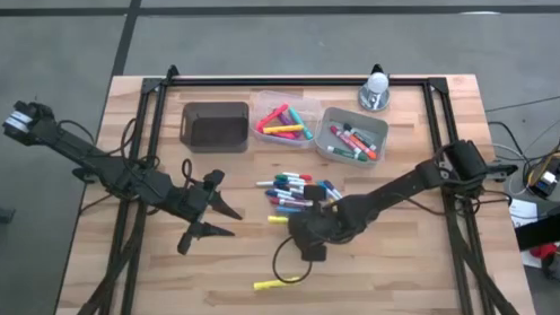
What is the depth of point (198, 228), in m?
0.732
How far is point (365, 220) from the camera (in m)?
0.733
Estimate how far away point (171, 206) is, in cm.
73.1
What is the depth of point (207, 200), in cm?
77.9
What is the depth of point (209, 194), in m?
0.785
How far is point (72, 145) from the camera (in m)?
0.717
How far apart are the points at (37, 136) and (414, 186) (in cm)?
73.3
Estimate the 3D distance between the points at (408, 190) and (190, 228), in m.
0.444
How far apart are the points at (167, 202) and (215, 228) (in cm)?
11.1
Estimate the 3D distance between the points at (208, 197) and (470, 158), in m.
0.532
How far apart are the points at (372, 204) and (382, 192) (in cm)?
3.4
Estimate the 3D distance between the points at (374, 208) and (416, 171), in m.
0.115
